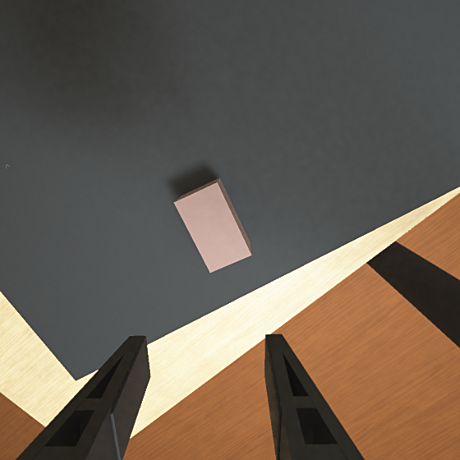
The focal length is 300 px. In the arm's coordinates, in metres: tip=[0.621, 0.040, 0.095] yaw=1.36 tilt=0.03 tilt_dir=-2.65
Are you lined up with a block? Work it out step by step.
Block: pixel (213, 225)
Going straight down, the gripper lands at: (226, 221)
Error right in the picture ≈ -0.013 m
Error up in the picture ≈ -0.004 m
Picture right, in the arm's axes = (cos(yaw), sin(yaw)) = (cos(1.36), sin(1.36)) = (0.209, 0.978)
Picture up, in the arm's axes = (-sin(yaw), cos(yaw)) = (-0.978, 0.209)
Move = error right * picture right + error up * picture up = -0.013 * (0.209, 0.978) + (-0.004) * (-0.978, 0.209) = (0.001, -0.014) m
Goal = tip + move = (0.621, 0.040) + (0.001, -0.014) = (0.622, 0.026) m
Distance to move = sqrt(0.001^2 + (-0.014)^2) = 0.014 m
Lined up (within 0.02 m)? 0.014 < 0.02, so yes
